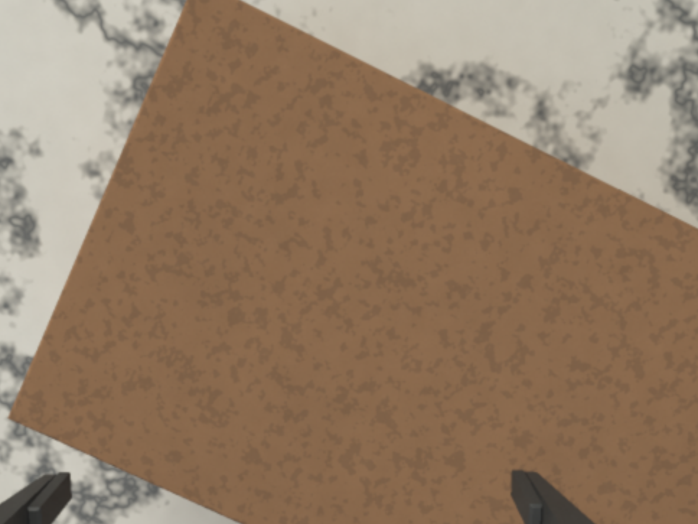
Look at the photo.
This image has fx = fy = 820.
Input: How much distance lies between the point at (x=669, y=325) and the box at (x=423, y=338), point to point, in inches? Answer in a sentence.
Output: The direct distance between the point at (x=669, y=325) and the box at (x=423, y=338) works out to 2.3 inches.
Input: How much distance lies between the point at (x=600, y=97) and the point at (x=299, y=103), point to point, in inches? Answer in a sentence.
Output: The direct distance between the point at (x=600, y=97) and the point at (x=299, y=103) works out to 4.8 inches.
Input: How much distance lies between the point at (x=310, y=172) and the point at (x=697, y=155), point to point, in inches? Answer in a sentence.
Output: The direct distance between the point at (x=310, y=172) and the point at (x=697, y=155) works out to 5.7 inches.
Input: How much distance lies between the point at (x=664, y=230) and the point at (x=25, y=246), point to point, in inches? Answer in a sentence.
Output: The direct distance between the point at (x=664, y=230) and the point at (x=25, y=246) works out to 7.9 inches.
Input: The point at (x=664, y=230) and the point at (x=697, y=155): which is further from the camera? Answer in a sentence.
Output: Between the point at (x=664, y=230) and the point at (x=697, y=155), the object deeper in the scene is the point at (x=697, y=155).
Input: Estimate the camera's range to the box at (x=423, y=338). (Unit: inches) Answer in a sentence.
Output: The box at (x=423, y=338) appears at a camera distance of 7.6 inches.
